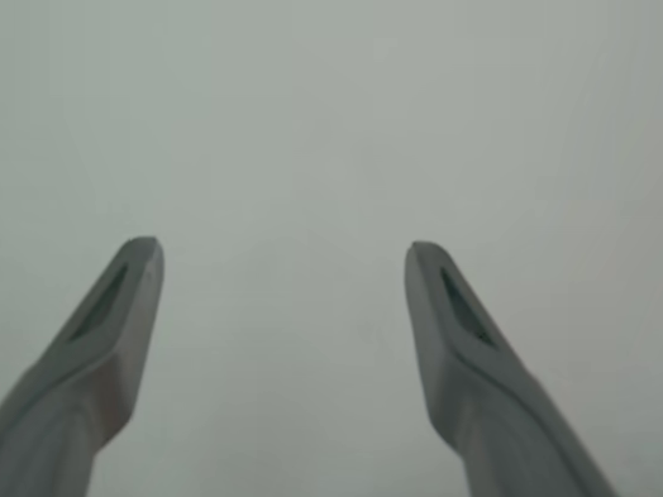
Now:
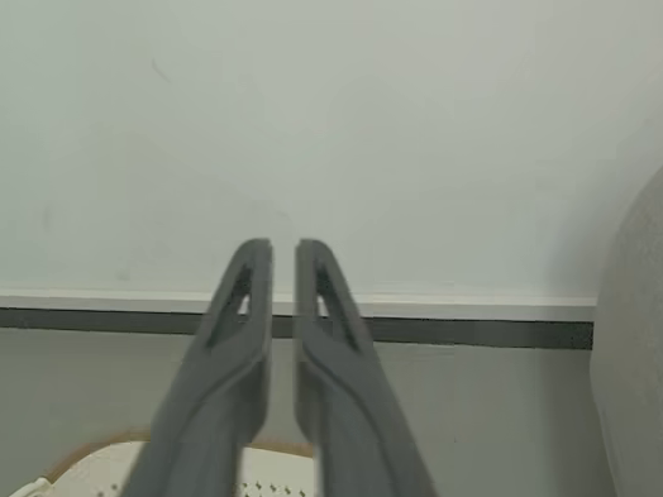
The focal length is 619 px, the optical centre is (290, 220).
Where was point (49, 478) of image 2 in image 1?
out of view
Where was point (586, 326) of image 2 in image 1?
out of view
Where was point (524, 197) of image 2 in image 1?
out of view
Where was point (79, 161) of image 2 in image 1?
out of view
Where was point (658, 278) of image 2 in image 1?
out of view
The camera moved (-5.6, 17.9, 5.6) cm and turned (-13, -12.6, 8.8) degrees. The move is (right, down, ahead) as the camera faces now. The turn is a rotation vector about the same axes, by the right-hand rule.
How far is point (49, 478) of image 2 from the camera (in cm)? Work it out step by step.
Same point in image 1: out of view, so can't triangulate
Estimated depth ≈ 49.4 cm
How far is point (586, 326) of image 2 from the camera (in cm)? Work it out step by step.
Same point in image 1: out of view, so can't triangulate
Estimated depth ≈ 69.0 cm
